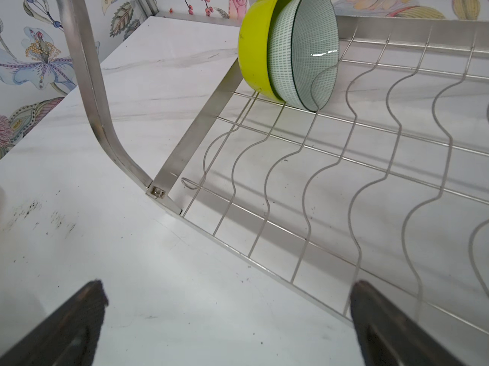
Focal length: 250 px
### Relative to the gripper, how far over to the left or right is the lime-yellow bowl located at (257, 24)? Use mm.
right by 35 mm

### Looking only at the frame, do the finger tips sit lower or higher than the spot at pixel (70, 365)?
higher

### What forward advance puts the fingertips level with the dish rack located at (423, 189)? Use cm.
13.2 cm

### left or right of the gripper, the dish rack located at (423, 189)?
right

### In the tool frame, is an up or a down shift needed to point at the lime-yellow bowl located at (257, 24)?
up

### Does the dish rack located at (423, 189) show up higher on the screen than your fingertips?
yes

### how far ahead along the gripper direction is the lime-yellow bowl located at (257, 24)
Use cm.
20.5 cm

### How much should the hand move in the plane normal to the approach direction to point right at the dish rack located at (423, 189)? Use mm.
right by 189 mm, then down by 48 mm

